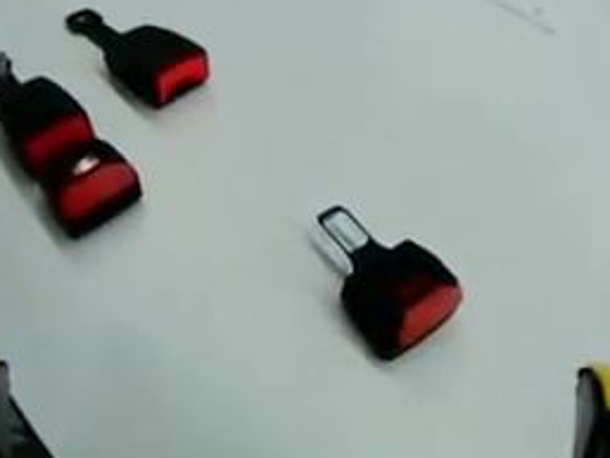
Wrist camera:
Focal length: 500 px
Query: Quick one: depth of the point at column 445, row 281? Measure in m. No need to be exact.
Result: 0.25 metres
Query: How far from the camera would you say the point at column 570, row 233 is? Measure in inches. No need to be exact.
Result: 12 inches
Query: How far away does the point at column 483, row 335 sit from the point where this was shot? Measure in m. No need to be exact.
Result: 0.26 metres
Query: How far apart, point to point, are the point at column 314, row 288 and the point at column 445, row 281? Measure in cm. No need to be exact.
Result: 7 centimetres
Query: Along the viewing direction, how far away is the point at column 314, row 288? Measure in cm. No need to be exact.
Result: 27 centimetres
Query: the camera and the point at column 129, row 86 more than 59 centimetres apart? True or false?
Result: false
